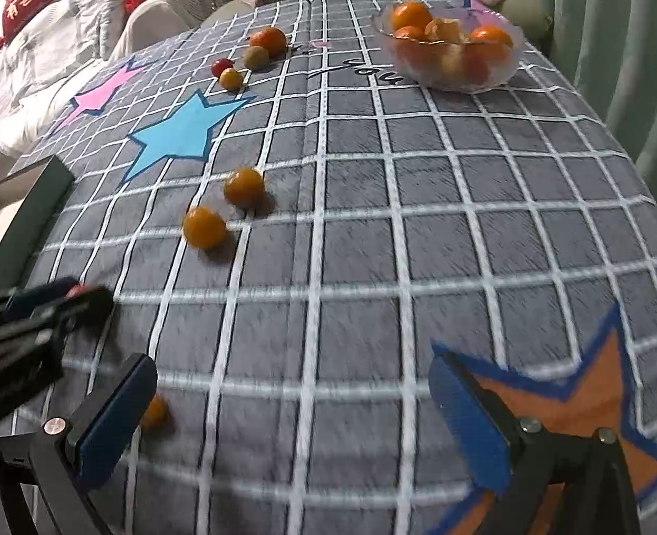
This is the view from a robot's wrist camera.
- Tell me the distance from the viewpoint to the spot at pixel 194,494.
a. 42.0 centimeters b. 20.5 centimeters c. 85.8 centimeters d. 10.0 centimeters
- d.
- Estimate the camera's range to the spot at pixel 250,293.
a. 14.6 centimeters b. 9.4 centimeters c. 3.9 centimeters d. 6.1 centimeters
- a.
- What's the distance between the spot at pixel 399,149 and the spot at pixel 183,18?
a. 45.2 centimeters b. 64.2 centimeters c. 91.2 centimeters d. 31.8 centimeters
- c.
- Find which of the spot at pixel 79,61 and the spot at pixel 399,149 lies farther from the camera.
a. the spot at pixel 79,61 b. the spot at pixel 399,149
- a.
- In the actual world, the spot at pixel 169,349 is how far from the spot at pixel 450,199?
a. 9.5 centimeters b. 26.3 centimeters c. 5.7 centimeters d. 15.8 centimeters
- d.
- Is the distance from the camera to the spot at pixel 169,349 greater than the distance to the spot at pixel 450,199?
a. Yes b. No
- b.
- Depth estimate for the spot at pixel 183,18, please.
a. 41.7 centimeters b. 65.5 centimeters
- b.
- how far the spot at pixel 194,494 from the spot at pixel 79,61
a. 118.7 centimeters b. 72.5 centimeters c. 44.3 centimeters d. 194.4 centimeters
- d.
